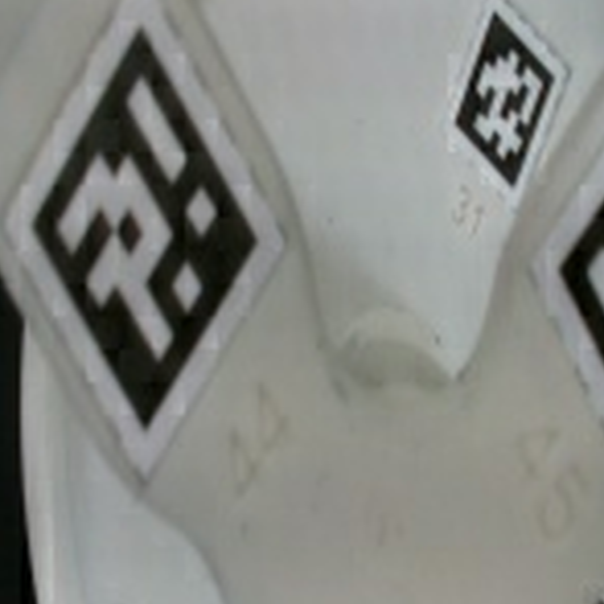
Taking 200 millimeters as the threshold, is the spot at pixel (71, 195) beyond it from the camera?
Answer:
no
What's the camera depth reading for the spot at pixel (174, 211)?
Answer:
79 millimeters
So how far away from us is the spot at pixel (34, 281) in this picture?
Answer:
82 millimeters
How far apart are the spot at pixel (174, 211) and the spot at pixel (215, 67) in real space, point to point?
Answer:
11 millimeters
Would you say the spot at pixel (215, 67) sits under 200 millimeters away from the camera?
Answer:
yes
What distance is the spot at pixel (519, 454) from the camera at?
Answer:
77 millimeters
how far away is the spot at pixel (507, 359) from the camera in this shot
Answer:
77 millimeters
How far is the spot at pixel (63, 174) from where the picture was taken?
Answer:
81 millimeters
